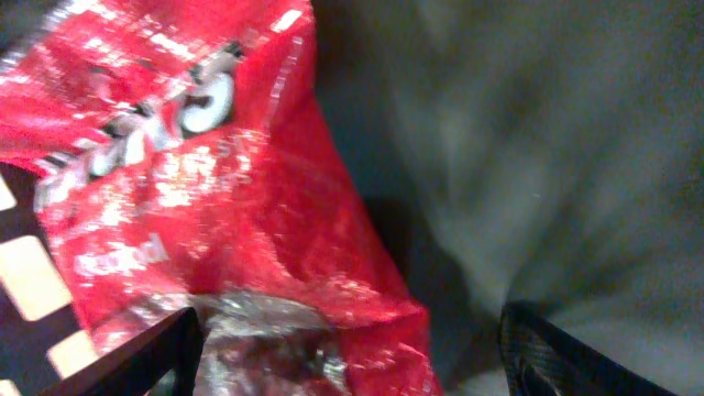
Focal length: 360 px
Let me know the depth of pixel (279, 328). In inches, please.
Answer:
3.5in
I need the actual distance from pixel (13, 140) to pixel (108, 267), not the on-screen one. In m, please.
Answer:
0.045m
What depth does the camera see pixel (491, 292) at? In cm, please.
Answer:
9.8cm
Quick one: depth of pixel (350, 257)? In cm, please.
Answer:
8.2cm
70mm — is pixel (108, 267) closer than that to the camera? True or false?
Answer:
False
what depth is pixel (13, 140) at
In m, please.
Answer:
0.098m
